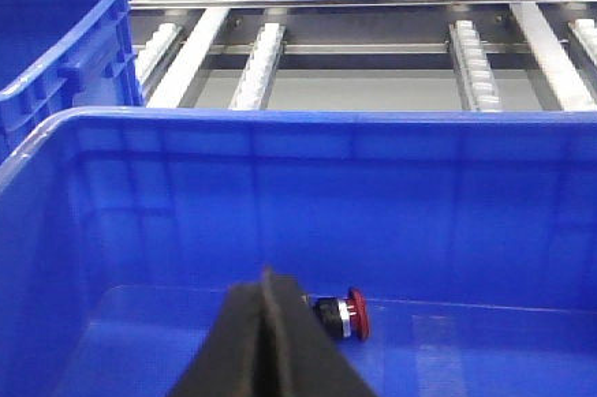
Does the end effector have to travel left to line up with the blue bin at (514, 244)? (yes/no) no
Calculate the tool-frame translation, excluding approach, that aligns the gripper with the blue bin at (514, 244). right 7.1 in and down 6.4 in
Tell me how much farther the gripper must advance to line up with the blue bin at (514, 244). around 12.9 in
